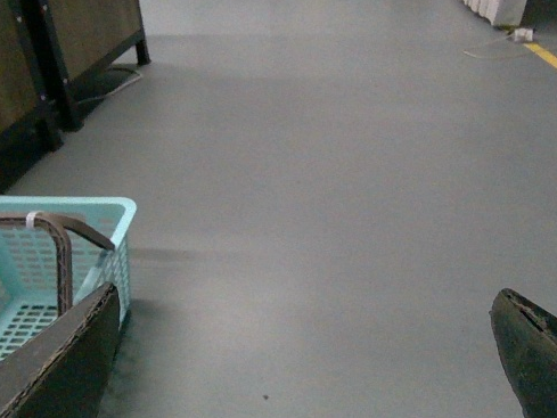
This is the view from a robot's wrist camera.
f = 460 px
is the basket at (121, 220) nearer to camera compared to the surface at (508, 347) Answer: no
What's the z-distance of the surface at (153, 326) from the camera? Say it as you would aloud. Answer: thirty inches
Which is further into the scene, the surface at (255, 361) or the surface at (1, 390)? Answer: the surface at (255, 361)
What distance separates the surface at (524, 345) from the camera? Say it as you would aloud. Answer: four inches
The surface at (103, 346) is how far from the camera? Say it as you would aloud. Answer: four inches
Quick one: depth of the surface at (7, 327)? Say it as you would aloud. Answer: twenty-eight inches
